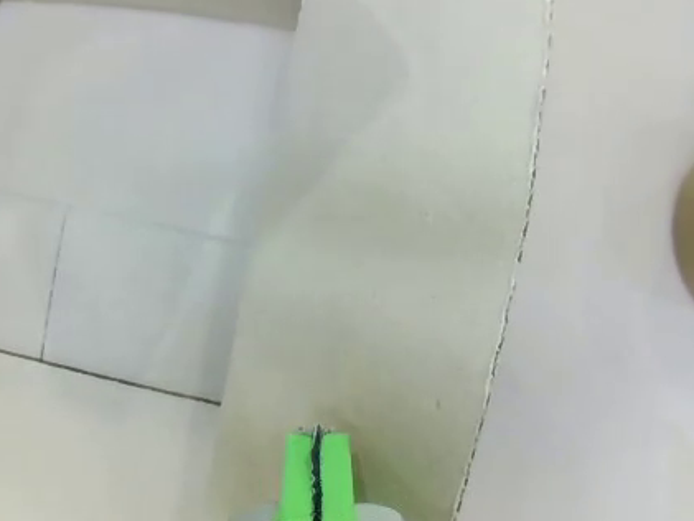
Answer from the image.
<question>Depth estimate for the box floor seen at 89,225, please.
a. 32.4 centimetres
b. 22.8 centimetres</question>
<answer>a.</answer>
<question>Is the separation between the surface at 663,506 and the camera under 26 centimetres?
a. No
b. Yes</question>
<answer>a.</answer>
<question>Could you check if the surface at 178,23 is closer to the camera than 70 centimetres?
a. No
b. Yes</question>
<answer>b.</answer>
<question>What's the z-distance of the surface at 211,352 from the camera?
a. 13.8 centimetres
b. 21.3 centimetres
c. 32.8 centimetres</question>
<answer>c.</answer>
